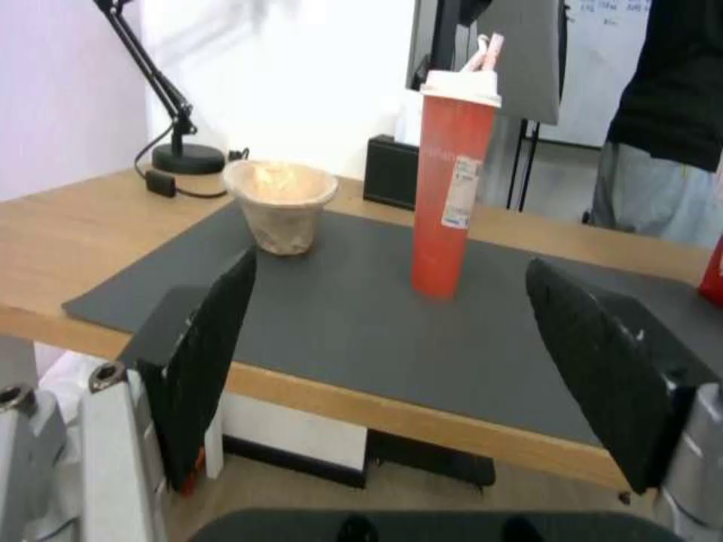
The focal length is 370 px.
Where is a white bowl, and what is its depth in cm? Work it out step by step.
Position in the image: (292, 211)
Edge pixels: (227, 190), (317, 218)
Apparent size = sqrt((317 - 227)**2 + (218 - 190)**2) = 94 px
Physical size ~ 10.7 cm
Distance = focal length * physical size / apparent size = 370 * 10.7 / 94 = 42.1 cm
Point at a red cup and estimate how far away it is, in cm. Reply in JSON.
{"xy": [456, 125], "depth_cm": 37.5}
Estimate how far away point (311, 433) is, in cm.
123.1
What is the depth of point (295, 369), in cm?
30.1
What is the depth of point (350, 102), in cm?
88.9
